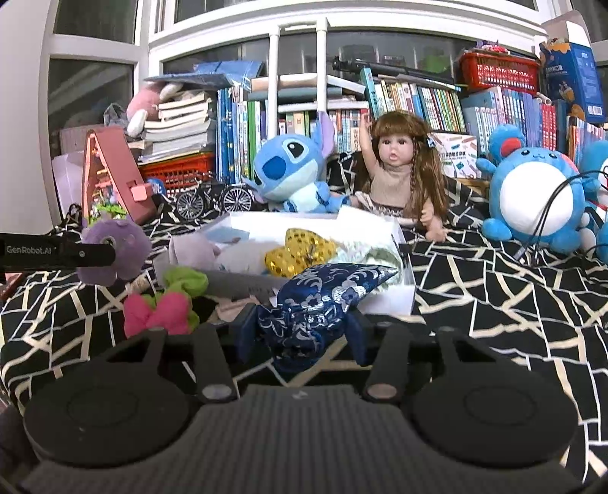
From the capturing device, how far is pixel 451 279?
318 mm

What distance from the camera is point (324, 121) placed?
538 mm

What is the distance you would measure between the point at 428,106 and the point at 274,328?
64.6 centimetres

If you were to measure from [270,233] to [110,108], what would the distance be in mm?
698

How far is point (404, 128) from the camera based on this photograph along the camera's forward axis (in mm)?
442

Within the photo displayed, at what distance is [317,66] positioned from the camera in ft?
1.705

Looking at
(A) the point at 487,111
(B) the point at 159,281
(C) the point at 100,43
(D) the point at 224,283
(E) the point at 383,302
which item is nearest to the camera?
(E) the point at 383,302

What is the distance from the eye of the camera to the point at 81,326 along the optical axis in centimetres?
23.6

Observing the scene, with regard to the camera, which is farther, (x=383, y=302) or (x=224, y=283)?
(x=224, y=283)

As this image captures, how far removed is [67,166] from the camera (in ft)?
1.823

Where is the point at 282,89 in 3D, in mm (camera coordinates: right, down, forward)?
(-40, -346, 578)

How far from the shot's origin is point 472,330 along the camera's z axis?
22.7 cm

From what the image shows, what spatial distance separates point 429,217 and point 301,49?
69.0 cm

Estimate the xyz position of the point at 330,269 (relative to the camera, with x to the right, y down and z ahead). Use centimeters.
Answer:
(1.6, 1.5, 15.3)

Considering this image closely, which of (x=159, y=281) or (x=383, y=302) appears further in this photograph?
(x=159, y=281)

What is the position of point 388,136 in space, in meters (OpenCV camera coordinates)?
(0.156, -0.187, 0.458)

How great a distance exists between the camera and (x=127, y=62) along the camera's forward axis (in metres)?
0.688

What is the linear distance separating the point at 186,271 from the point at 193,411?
0.241m

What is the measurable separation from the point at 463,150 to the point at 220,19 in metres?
0.800

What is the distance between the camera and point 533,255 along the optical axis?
1.119 feet

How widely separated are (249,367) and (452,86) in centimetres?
68.3

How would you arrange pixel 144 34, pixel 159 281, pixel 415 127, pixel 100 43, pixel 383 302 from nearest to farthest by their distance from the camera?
pixel 383 302, pixel 159 281, pixel 415 127, pixel 100 43, pixel 144 34

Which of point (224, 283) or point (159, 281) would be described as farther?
point (159, 281)
